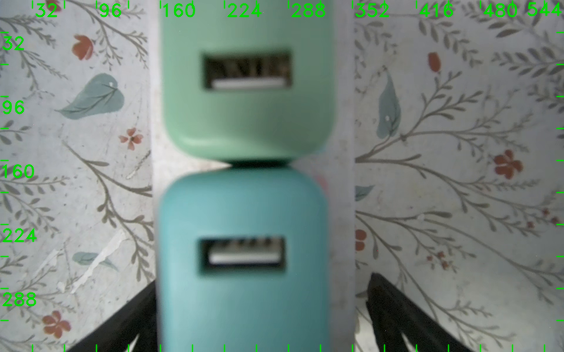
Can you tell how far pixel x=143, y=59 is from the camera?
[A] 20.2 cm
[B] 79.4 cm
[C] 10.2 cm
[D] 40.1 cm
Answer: [C]
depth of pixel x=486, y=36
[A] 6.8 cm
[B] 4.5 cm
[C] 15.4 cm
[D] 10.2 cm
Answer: [D]
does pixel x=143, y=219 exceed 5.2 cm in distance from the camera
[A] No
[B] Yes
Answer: [B]
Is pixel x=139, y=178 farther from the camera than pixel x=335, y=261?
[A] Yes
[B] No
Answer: [A]
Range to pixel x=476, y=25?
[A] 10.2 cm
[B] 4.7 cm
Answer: [A]
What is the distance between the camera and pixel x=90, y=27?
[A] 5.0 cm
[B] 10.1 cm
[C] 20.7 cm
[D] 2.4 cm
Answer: [B]
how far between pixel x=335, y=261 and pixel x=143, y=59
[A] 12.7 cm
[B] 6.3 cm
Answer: [A]
